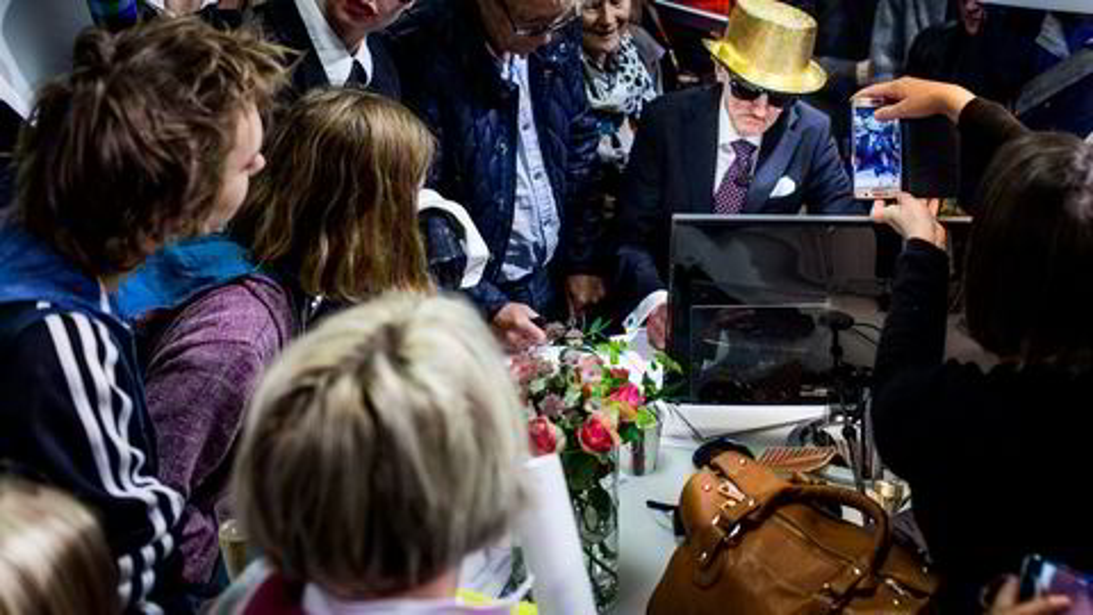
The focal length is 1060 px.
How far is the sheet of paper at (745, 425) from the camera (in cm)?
193.4
